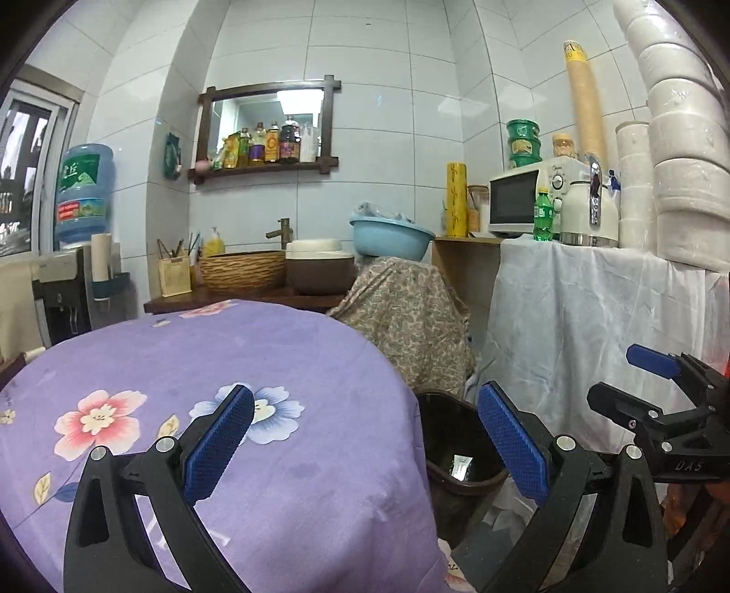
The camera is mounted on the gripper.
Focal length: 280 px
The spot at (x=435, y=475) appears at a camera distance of 389 mm.
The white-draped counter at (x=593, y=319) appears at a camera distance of 440 mm.
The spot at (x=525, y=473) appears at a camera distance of 64 mm.
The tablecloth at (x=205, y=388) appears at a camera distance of 328 mm.
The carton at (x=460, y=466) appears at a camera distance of 531 mm.
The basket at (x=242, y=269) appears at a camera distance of 904 mm.
